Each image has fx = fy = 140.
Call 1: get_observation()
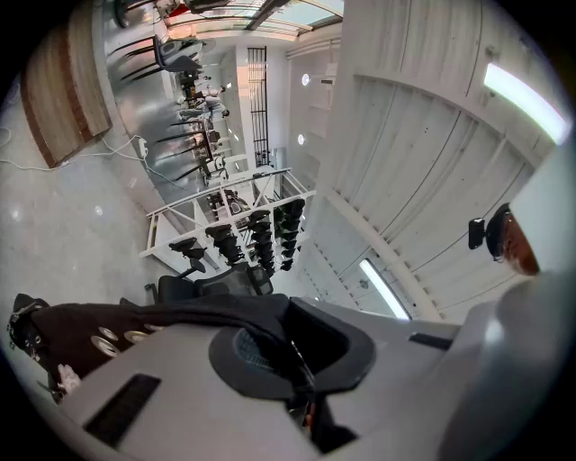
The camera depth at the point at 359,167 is 1.87 m.
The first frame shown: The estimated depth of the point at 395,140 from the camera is 1.21 m.
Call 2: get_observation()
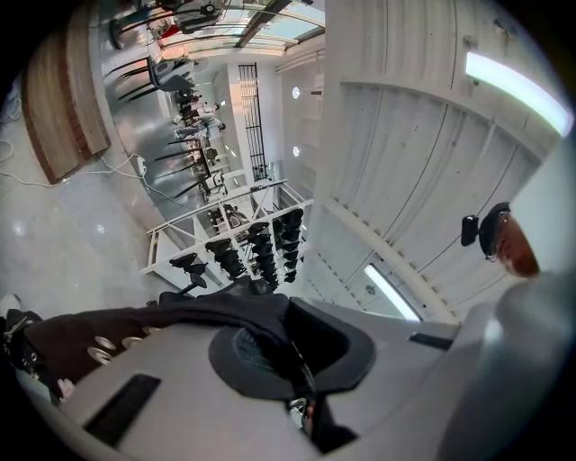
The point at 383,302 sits 2.30 m from the camera.
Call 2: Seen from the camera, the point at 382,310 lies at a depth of 2.41 m.
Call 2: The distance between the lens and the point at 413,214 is 1.36 m.
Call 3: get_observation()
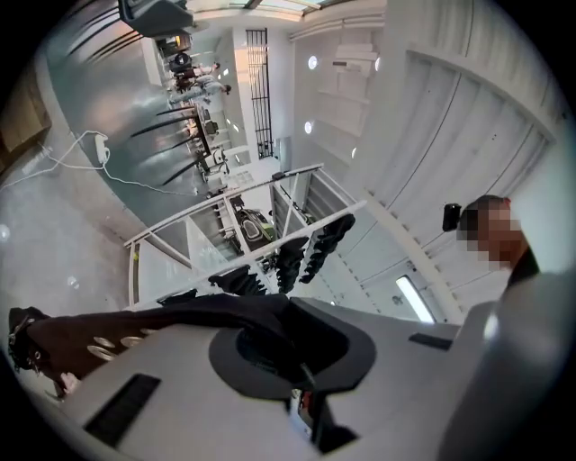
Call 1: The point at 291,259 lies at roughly 2.84 m from the camera.
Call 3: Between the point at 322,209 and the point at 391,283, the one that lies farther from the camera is the point at 391,283.
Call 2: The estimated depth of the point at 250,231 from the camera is 1.38 m.
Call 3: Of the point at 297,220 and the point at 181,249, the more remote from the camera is the point at 181,249.
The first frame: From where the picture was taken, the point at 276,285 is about 5.87 m away.
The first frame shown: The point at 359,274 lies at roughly 2.77 m from the camera.
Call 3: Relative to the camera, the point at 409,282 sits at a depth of 1.42 m.
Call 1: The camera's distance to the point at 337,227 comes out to 2.93 m.
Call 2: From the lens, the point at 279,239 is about 2.16 m away.
